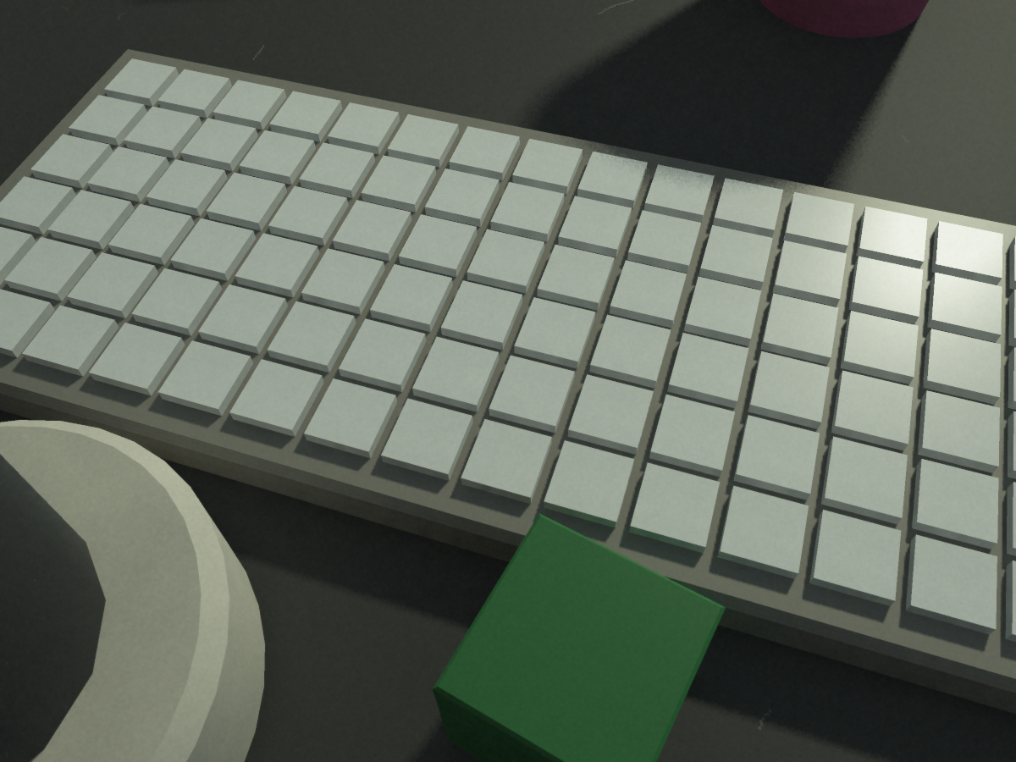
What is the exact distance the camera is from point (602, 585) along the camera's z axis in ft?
0.520

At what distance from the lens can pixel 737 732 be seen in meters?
0.179

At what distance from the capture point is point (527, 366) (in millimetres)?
211

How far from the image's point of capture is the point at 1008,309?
8.75 inches

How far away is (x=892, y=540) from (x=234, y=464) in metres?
0.145

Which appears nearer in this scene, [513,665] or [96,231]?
[513,665]

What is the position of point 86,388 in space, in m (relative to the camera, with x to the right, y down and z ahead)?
(-0.102, 0.002, 0.214)

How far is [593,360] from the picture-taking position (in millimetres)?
212

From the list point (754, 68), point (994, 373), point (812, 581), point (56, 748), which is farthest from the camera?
point (754, 68)

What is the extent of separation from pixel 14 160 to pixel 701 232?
216mm

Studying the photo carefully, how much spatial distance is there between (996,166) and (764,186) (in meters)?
0.085

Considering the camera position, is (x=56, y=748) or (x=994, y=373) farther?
(x=994, y=373)

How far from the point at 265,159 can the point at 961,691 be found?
218 millimetres

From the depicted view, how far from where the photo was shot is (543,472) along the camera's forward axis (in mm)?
198

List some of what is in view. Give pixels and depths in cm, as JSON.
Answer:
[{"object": "keyboard", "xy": [538, 350], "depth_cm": 21.4}]

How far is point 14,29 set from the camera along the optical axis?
323mm

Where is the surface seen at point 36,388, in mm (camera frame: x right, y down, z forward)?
(-114, 2, 214)

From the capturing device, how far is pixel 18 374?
0.711 feet
